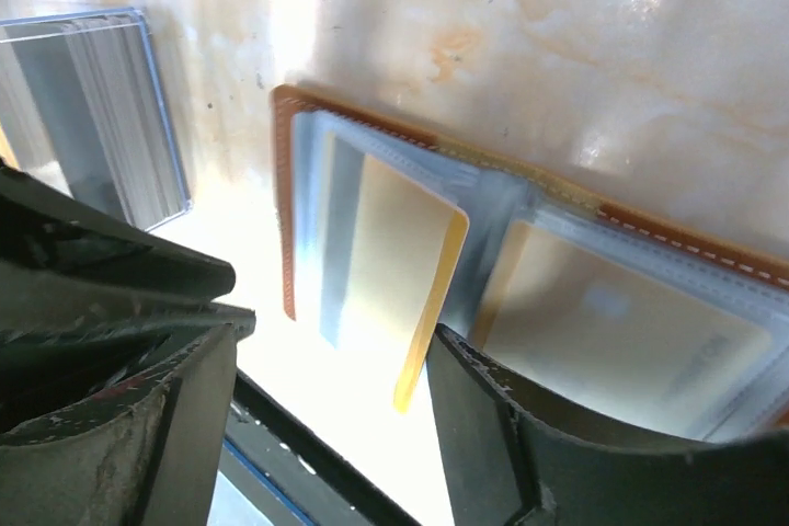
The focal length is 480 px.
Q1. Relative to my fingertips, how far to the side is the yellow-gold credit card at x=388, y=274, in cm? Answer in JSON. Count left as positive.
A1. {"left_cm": -1.8}

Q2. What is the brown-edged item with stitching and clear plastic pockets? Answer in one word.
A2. Wallet

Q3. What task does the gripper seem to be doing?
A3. It seems to be sliding a card into or out of a clear sleeve.

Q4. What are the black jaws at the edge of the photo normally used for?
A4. Gripping and holding objects

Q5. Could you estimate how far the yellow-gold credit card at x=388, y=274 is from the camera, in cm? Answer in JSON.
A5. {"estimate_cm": 14.7}

